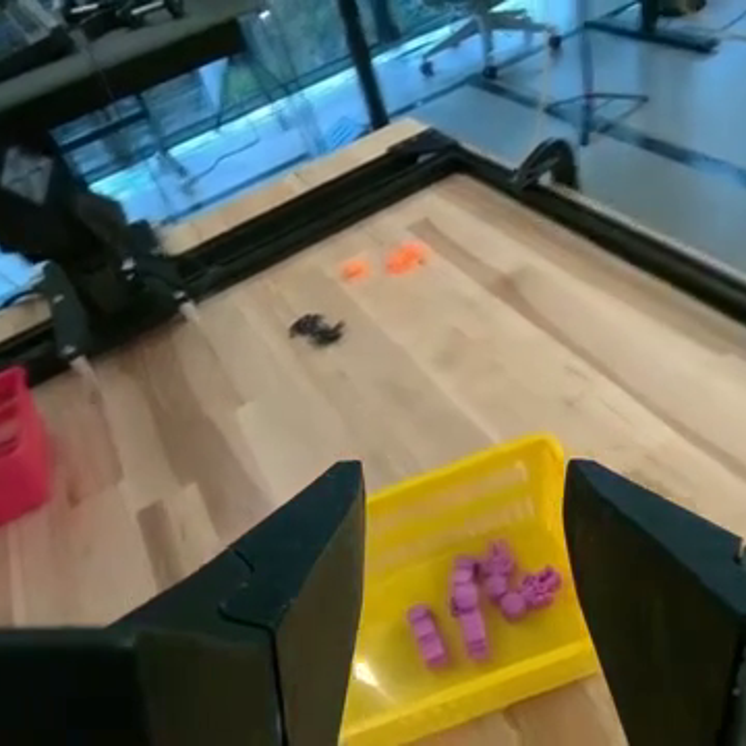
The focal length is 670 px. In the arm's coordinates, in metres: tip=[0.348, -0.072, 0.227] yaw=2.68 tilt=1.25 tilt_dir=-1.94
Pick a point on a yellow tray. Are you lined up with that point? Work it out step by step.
Yellow tray: pixel (492, 498)
Going straight down, the gripper lands: below the image
Error right in the image ≈ -0.020 m
Error up in the image ≈ 0.166 m
Image right, in the arm's axes = (cos(yaw), sin(yaw)) = (cos(2.68), sin(2.68)) = (-0.895, 0.445)
Image up, in the arm's axes = (-sin(yaw), cos(yaw)) = (-0.445, -0.895)
Move = error right · image right + error up · image up = -0.020 · (-0.895, 0.445) + 0.166 · (-0.445, -0.895) = (-0.056, -0.157) m
Goal = tip + move = (0.348, -0.072) + (-0.056, -0.157) = (0.292, -0.229) m
Length of the move = √((-0.056)² + (-0.157)²) = 0.167 m
Lined up (within 0.02 m)? 0.167 ≥ 0.02, so no
